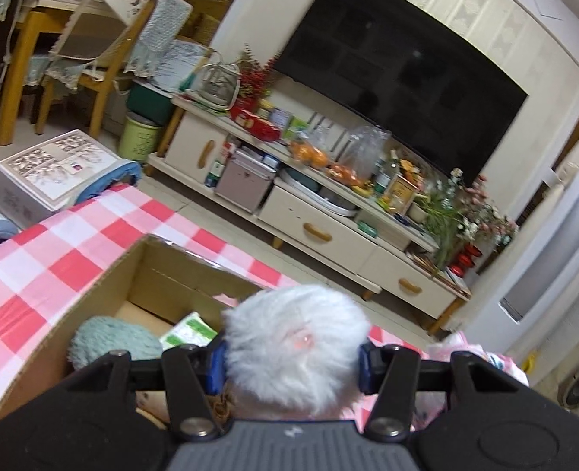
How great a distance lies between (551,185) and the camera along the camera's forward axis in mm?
1277

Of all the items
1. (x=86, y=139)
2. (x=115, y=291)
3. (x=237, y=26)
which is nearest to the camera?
(x=115, y=291)

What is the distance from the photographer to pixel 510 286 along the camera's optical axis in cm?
126.5

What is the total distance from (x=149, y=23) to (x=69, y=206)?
1066 mm

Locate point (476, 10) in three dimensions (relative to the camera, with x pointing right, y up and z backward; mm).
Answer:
(930, 1160, -1127)

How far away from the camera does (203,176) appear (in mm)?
1368

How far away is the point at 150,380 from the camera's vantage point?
0.296ft

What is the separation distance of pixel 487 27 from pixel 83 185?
1796 millimetres

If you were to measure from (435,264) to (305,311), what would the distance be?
4.721ft

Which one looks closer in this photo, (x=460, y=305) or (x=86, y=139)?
(x=86, y=139)

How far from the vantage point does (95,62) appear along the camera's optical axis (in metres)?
1.087

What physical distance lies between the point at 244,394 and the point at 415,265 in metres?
1.388

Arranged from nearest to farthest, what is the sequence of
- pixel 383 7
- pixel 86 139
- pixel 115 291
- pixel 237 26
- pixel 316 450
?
1. pixel 316 450
2. pixel 115 291
3. pixel 86 139
4. pixel 383 7
5. pixel 237 26

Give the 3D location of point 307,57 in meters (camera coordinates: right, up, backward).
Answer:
(0.081, 0.823, -1.327)

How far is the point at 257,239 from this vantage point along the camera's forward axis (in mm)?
1427

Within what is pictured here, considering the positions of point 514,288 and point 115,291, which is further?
point 514,288

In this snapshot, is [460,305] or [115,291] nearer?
[115,291]

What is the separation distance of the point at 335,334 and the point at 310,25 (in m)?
1.530

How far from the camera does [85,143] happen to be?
0.531m

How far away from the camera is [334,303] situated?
0.423ft

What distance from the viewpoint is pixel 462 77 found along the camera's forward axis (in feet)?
4.051

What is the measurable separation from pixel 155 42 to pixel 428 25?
124.1 centimetres

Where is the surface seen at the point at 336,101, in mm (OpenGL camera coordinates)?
(213, 616, -1387)
